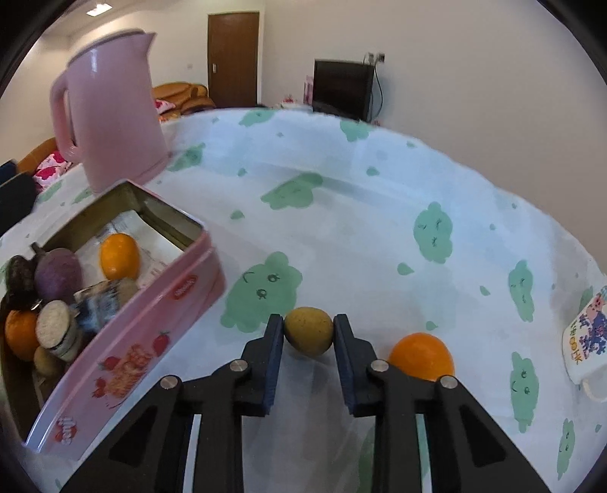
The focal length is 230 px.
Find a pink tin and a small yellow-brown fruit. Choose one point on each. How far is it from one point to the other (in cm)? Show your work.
Pink tin: pixel (151, 330), depth ~ 9.8 cm
Small yellow-brown fruit: pixel (309, 330), depth ~ 10.9 cm
Gap in the image plane ~ 8.3 cm
Depth gap = 10.9 - 9.8 = 1.1 cm
Total distance = sqrt(gap in the image plane**2 + depth gap**2) = sqrt(8.3**2 + 1.1**2) = 8.4 cm
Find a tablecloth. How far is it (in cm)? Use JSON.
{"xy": [378, 235], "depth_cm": 19.6}
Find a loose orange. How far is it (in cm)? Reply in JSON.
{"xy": [420, 354], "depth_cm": 9.9}
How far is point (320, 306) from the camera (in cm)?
14.7
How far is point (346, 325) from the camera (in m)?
0.11
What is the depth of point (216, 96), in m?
3.02
